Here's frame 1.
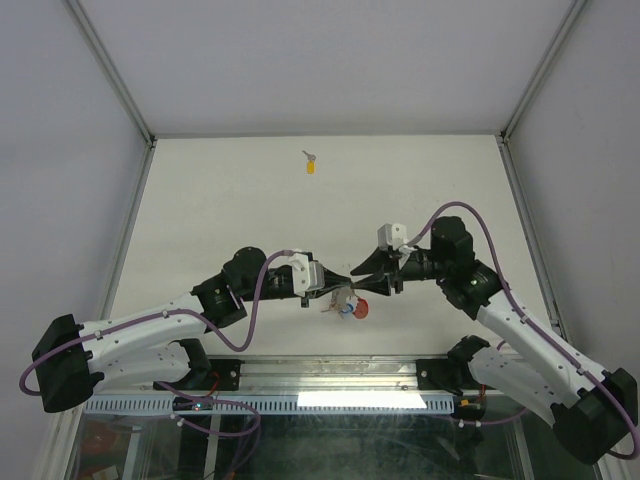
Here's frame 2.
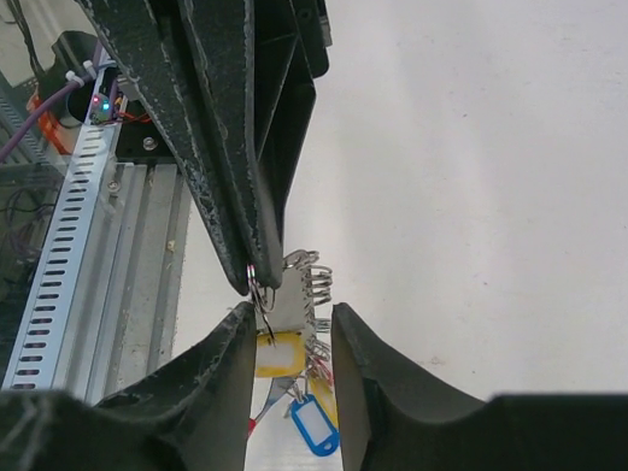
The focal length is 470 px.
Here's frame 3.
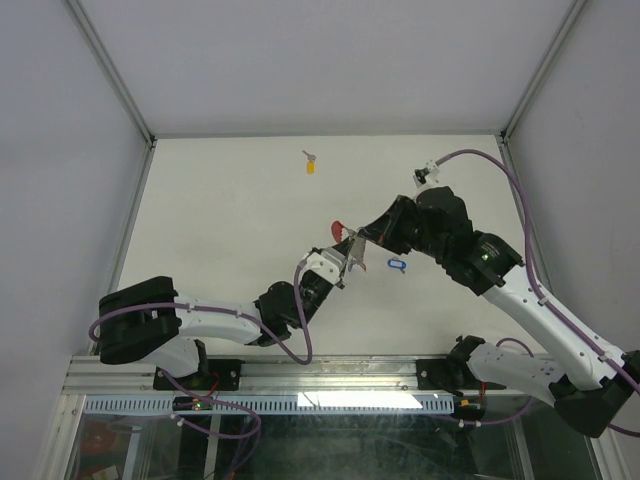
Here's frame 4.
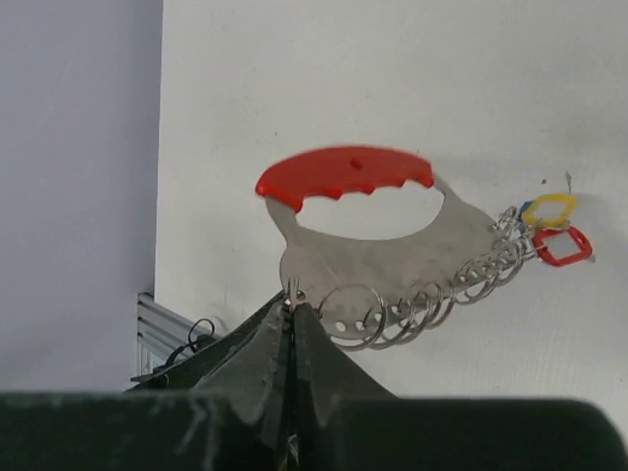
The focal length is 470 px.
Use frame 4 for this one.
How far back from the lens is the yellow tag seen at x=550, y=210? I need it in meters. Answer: 0.341 m
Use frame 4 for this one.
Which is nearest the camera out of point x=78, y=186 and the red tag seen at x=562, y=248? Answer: the red tag seen at x=562, y=248
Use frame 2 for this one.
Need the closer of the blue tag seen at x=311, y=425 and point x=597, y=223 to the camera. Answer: the blue tag seen at x=311, y=425
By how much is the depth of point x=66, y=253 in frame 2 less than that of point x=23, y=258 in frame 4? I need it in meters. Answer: 0.288 m
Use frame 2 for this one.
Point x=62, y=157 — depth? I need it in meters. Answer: 0.485 m
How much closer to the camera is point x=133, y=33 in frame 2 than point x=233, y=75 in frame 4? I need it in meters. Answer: 0.496 m
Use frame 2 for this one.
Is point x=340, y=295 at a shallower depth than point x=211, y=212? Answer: no
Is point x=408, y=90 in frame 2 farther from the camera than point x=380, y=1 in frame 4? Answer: yes
